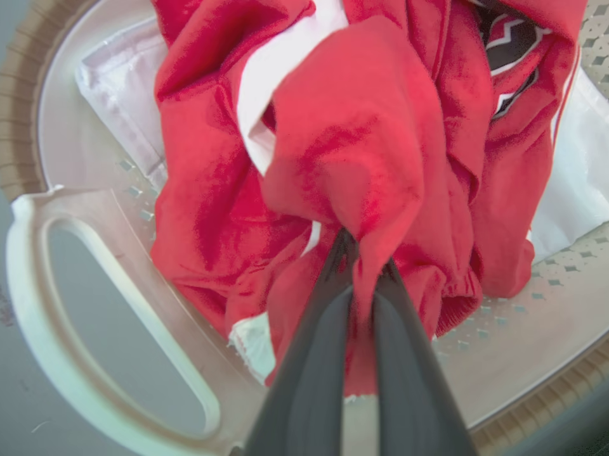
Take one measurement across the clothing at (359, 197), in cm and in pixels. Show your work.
True size ≈ 17.0 cm
Opposite edges: (159, 197), (539, 197)
Apparent size = 539 - 159 = 380 px
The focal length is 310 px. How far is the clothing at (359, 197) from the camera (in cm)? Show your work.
Distance = focal length * true size / apparent size = 310 * 17.0 / 380 = 13.9 cm
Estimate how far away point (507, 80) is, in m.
0.14
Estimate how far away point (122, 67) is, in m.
0.12
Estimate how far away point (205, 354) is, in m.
0.14
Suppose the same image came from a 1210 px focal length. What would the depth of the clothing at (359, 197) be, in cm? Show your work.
Distance = focal length * true size / apparent size = 1210 * 17.0 / 380 = 54.1 cm
